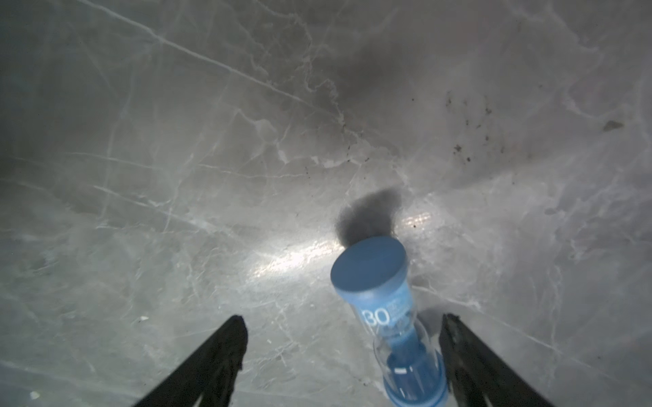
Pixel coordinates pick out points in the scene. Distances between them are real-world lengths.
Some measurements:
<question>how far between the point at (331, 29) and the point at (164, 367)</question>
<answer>280 millimetres</answer>
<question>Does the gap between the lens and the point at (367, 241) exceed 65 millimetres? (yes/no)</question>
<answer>yes</answer>
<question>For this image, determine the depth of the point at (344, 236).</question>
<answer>150 millimetres</answer>
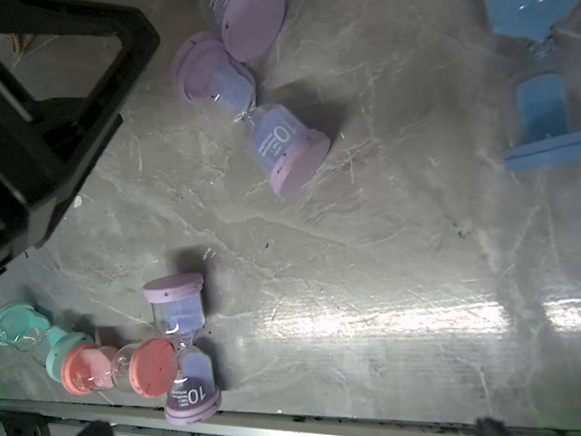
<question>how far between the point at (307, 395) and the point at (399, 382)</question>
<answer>69 millimetres</answer>
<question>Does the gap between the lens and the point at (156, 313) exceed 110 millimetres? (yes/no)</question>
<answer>yes</answer>
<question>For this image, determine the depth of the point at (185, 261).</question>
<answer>294 millimetres</answer>
